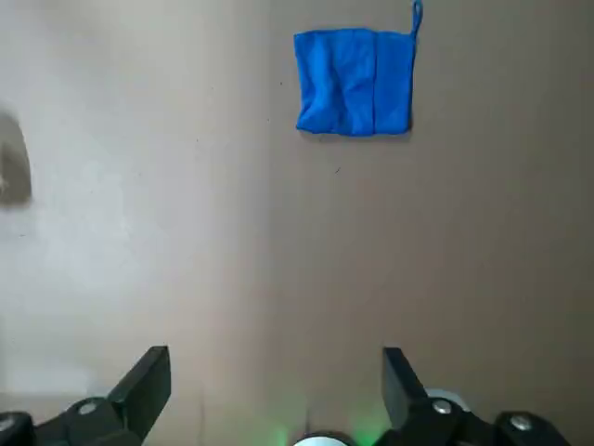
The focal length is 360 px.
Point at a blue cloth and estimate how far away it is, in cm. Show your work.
Position in the image: (355, 72)
Edges: (298, 70), (412, 67)
Apparent span = sqrt((412 - 298)^2 + (70 - 67)^2) = 114 px
Real span: about 16.7 cm
Depth = focal length * real span / apparent span = 360 * 16.7 / 114 = 52.7 cm
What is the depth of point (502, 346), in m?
0.638
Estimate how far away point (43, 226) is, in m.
0.602
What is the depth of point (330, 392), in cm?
66.9
